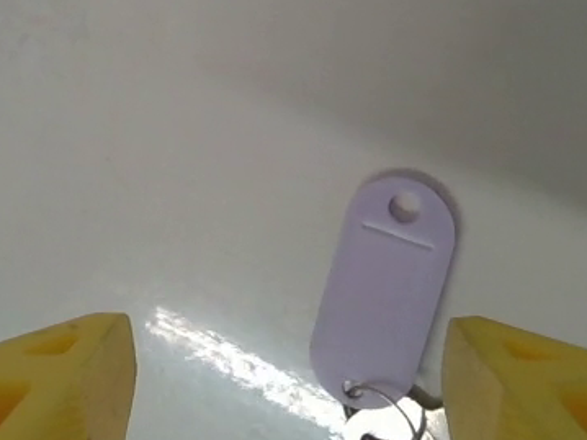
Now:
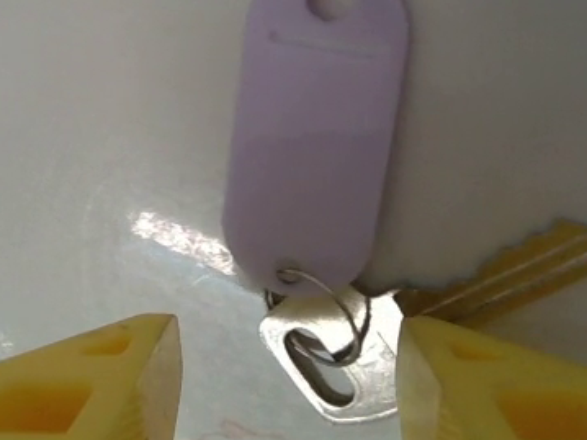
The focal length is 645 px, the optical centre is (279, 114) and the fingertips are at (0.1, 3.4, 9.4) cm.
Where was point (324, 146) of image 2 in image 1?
[392, 300]
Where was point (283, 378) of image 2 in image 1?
out of view
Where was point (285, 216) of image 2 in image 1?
[360, 347]
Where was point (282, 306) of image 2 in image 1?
[357, 416]
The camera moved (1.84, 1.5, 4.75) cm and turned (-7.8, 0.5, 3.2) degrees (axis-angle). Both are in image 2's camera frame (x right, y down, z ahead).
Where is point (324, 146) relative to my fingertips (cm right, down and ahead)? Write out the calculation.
In image 1: (392, 300)
Lens distortion: small
Without the rotation = (392, 300) rotated by (7.8, -0.5, -3.2) degrees = (391, 202)
Shift in x = 391 − 324 = 67 px
Pixels from centre = 391 − 279 = 112 px
Depth = (focal length × move right − pixels from centre × move ahead) ÷ shift = (645 × 1.84 − 112 × 4.75) ÷ 67 = (1186.8 − 532) ÷ 67 = 654.8 ÷ 67 = 9.8 cm
Right of the camera = (x − centre x) × depth ÷ focal length = (324 − 279) × 9.8 ÷ 645 = 0.7 cm
Down from the camera = (y − centre y) × depth ÷ focal length = (146 − 114) × 9.8 ÷ 645 = 0.5 cm
From the fingertips = (right, down, depth) − fingertips = (0.7, 0.5, 9.8) − (0.1, 3.4, 9.4) = (0.6, -2.9, 0.4) cm
Would the fingertips close on that exact spot? no
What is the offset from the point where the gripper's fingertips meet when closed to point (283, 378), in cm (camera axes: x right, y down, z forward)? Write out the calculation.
In image 1: out of view, so can't triangulate
Depth by eye ≈ 10.5 cm
Right of the camera = (x − centre x) × depth ÷ focal length = (283 − 279) × 10.5 ÷ 645 = 0.1 cm
Down from the camera = (y − centre y) × depth ÷ focal length = (378 − 114) × 10.5 ÷ 645 = 4.3 cm
From the fingertips = (right, down, depth) − fingertips = (0.1, 4.3, 10.5) − (0.1, 3.4, 9.4) = (0.0, 0.9, 1.1) cm
Would the fingertips close on that exact spot? maybe
